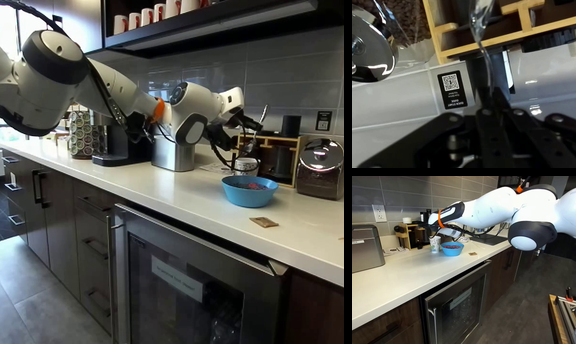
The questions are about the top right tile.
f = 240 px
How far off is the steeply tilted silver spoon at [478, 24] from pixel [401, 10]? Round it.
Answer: 19 centimetres.
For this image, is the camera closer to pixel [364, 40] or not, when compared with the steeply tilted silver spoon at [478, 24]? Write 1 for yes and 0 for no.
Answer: 0
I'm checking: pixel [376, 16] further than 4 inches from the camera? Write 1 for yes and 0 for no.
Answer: 1
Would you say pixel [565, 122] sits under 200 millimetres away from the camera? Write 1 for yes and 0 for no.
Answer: 1
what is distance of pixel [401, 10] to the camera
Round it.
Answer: 30 centimetres.
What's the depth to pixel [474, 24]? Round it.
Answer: 15 centimetres.
